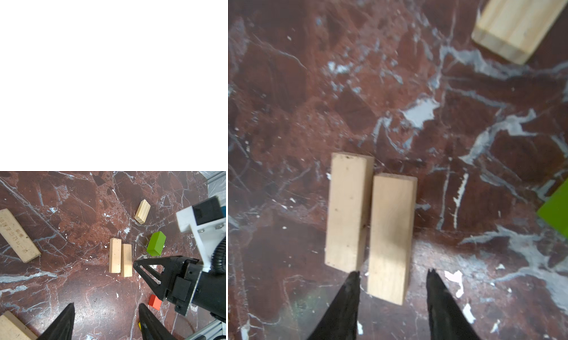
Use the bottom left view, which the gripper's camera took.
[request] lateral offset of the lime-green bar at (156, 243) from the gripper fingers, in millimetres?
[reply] 138 mm to the right, roughly.
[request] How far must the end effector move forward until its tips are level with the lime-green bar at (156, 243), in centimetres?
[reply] It's 18.8 cm.
